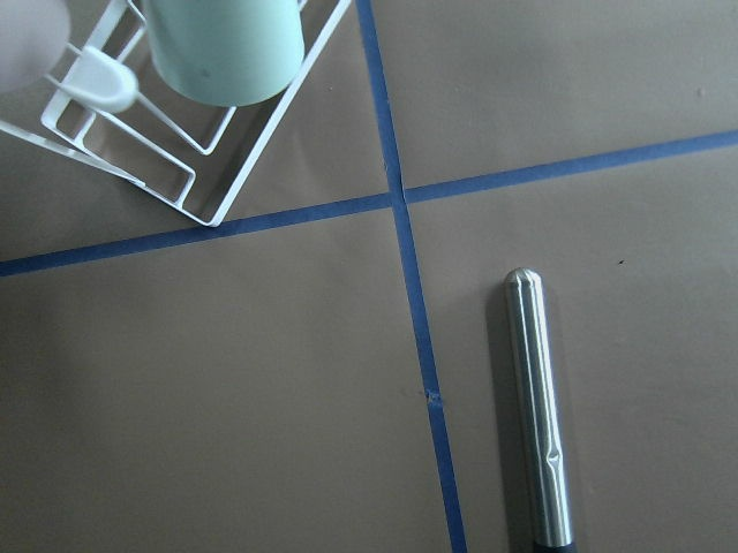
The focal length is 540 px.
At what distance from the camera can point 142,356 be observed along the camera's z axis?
13.90 inches

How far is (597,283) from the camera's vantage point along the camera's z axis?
34.8 centimetres

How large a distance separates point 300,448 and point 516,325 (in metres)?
0.16

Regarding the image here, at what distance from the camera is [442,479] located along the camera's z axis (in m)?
0.35

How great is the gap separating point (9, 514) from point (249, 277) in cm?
22.6

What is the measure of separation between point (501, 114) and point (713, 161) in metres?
0.14

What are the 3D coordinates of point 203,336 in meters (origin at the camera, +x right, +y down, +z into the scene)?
(-0.109, 0.038, 0.352)

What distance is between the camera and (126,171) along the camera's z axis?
351 millimetres

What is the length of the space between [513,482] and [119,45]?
15.13 inches

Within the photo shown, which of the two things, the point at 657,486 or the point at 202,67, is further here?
the point at 657,486

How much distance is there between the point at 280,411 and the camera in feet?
1.15

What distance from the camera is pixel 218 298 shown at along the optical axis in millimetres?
352

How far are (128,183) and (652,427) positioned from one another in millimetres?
378

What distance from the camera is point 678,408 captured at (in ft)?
1.14

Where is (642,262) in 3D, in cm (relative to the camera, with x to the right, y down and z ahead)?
(17.7, -1.1, 34.8)

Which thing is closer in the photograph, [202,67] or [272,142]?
[202,67]

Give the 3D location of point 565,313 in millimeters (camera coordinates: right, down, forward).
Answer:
(127, 22, 349)

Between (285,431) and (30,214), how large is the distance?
222 mm

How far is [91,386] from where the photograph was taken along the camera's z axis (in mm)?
354

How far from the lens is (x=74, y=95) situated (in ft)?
0.65
